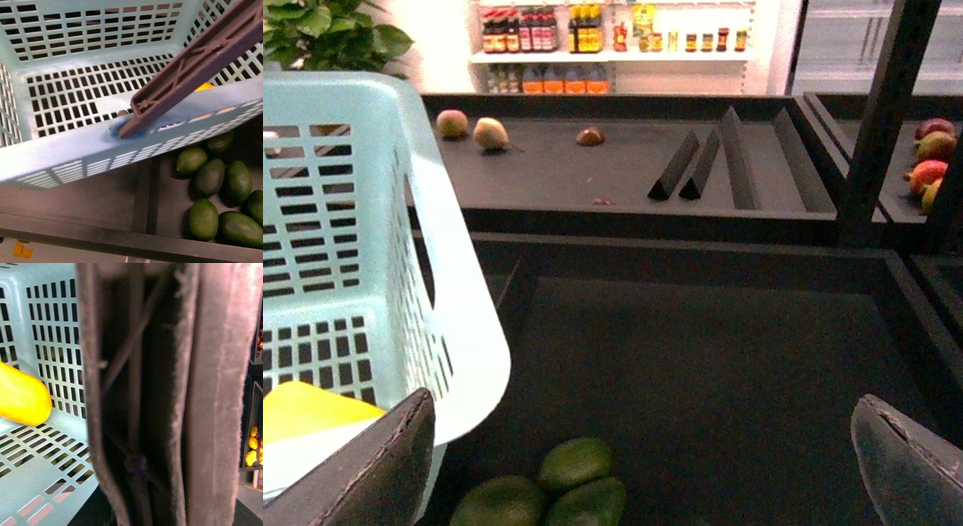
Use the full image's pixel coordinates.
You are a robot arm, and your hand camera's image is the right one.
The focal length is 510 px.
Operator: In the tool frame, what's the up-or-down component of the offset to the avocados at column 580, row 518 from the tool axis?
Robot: 332 millimeters down
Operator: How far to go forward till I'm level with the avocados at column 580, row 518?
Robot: 220 millimeters
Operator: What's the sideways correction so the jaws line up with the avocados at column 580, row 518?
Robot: 27 millimeters left
